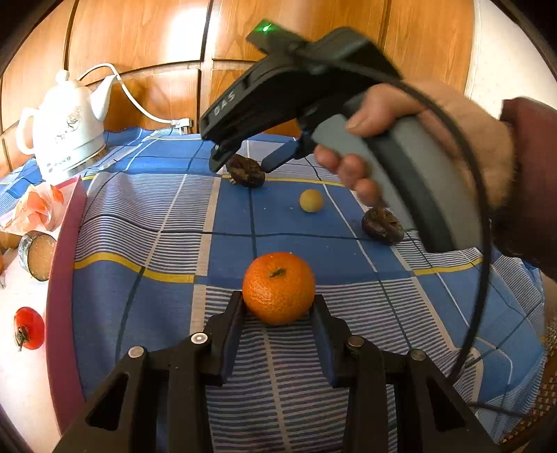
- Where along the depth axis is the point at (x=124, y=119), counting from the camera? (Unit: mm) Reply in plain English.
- 336 millimeters or so.
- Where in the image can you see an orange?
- (x=279, y=288)
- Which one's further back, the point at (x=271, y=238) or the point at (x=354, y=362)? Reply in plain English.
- Probably the point at (x=271, y=238).
